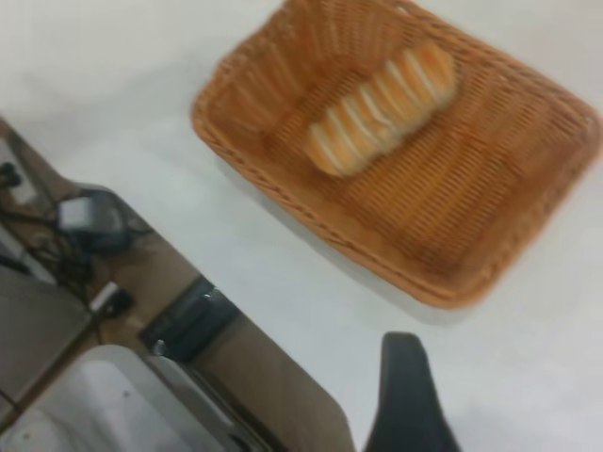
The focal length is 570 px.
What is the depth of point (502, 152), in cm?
50.6
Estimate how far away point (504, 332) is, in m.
0.483
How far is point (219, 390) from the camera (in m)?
1.325
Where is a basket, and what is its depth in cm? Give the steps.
Location: (528, 187)
Opposite edges: (258, 30), (534, 237)
Size in the image = √((534 − 258)² + (237 − 30)²) = 345 px
True size ≈ 28.0 cm
Depth = focal length × true size / size in the image = 570 × 28.0 / 345 = 46.3 cm
